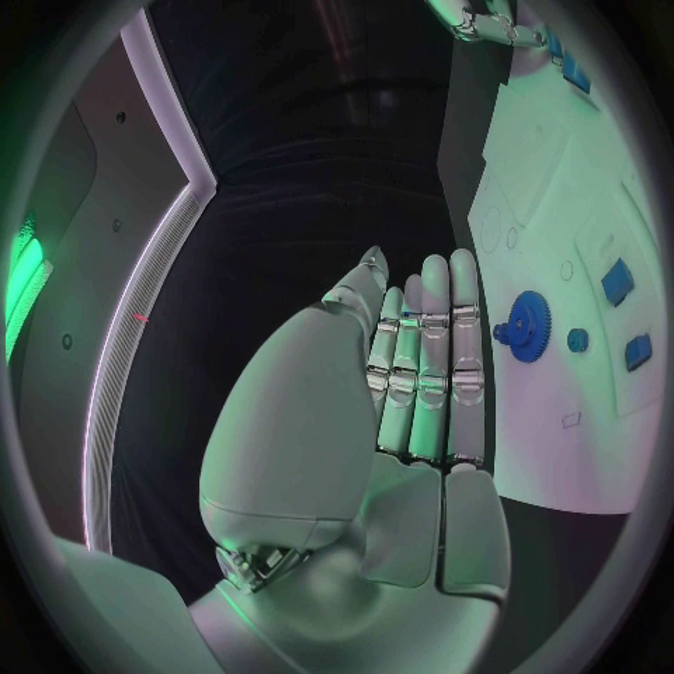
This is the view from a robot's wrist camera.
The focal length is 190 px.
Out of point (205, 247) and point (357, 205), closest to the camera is point (357, 205).
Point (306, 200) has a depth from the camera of 103.7 cm.
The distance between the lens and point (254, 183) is 124.0 cm.
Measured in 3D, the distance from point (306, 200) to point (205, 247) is 76.2 cm.
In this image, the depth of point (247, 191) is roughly 122.1 cm.
